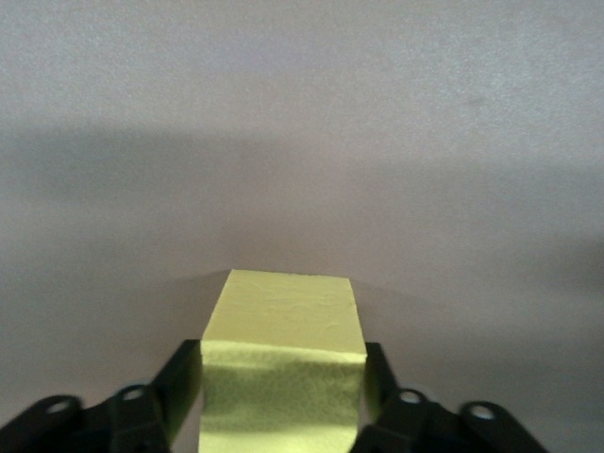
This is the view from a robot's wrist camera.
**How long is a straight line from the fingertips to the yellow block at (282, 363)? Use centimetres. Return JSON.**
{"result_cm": 4.4}

